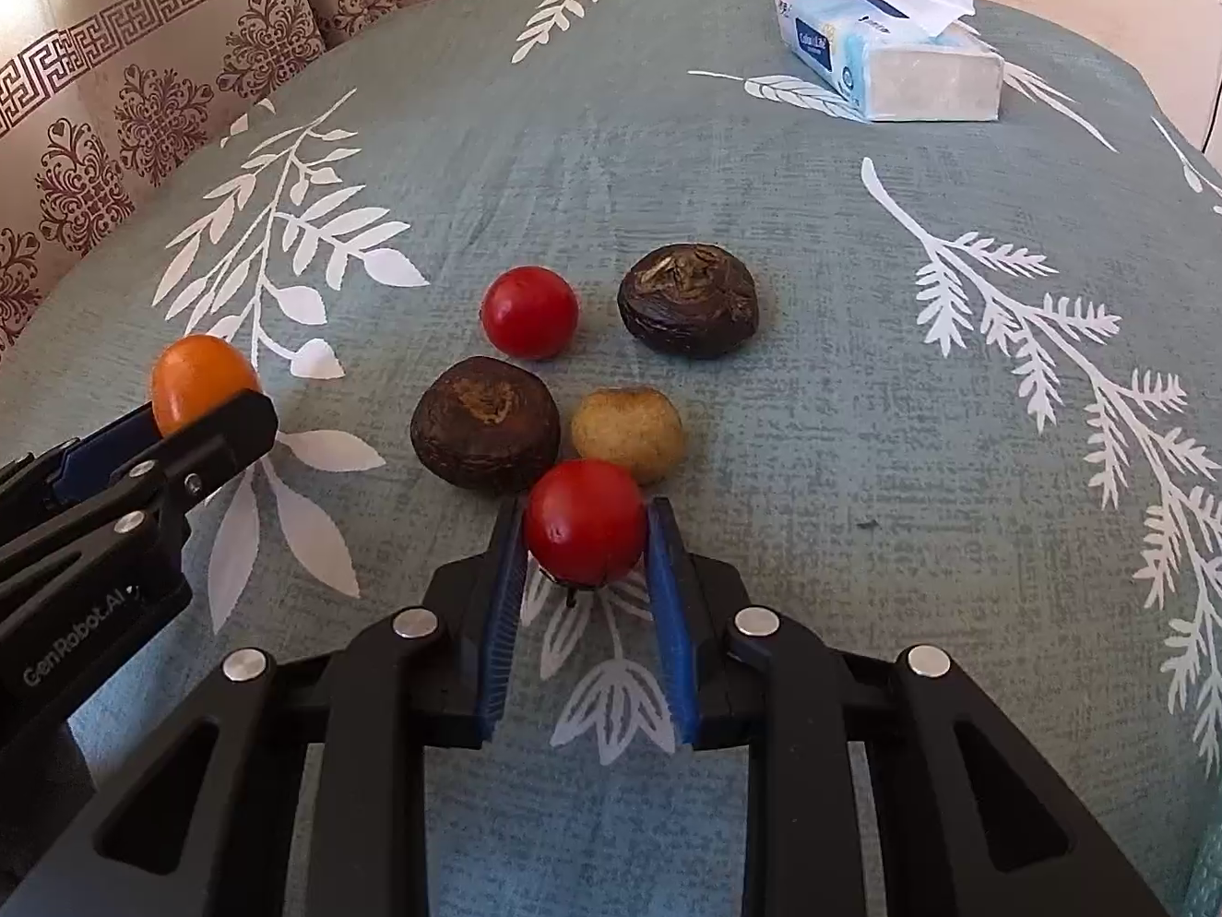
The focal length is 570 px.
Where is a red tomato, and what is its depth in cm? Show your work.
Position in the image: (585, 523)
Opposite edges: (580, 459), (590, 589)
Apparent size = √((590 - 580)² + (589 - 459)²) = 130 px
Real size ≈ 2.7 cm
Depth = focal length × real size / apparent size = 570 × 2.7 / 130 = 11.8 cm
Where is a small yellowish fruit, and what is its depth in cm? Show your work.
Position in the image: (629, 435)
Opposite edges: (579, 405), (685, 455)
Apparent size = √((685 - 579)² + (455 - 405)²) = 117 px
Real size ≈ 2.9 cm
Depth = focal length × real size / apparent size = 570 × 2.9 / 117 = 14.1 cm
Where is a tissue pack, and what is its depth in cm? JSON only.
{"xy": [892, 48], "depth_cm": 20.4}
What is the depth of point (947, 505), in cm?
12.2
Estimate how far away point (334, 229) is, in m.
0.252
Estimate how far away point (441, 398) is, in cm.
14.7
